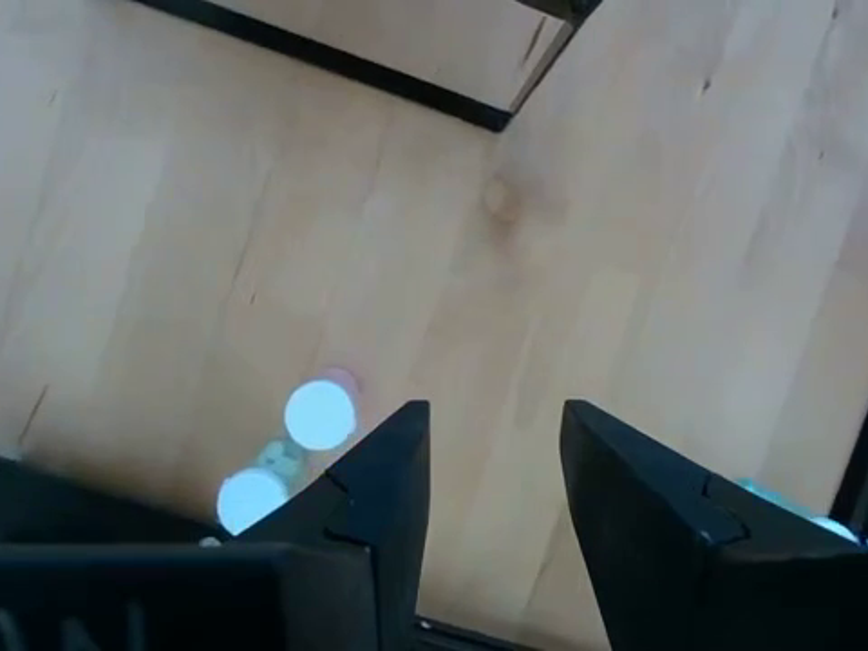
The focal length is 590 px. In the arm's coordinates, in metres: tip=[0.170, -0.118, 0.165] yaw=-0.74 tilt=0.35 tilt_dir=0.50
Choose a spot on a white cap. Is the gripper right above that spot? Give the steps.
White cap: at (255, 494)
Going straight down, the gripper lands at: (418, 364)
Error right in the picture ~ -0.068 m
Error up in the picture ~ -0.046 m
Picture right, in the arm's axes = (cos(yaw), sin(yaw)) = (cos(-0.74), sin(-0.74)) = (0.738, -0.674)
Picture up, in the arm's axes = (-sin(yaw), cos(yaw)) = (0.674, 0.738)
Move = error right * picture right + error up * picture up = -0.068 * (0.738, -0.674) + (-0.046) * (0.674, 0.738) = (-0.081, 0.012) m
New position = tip + move = (0.170, -0.118) + (-0.081, 0.012) = (0.089, -0.106) m
Length of the move = sqrt((-0.081)**2 + 0.012**2) = 0.082 m
Lined up (within 0.02 m)? 0.082 >= 0.02, so no
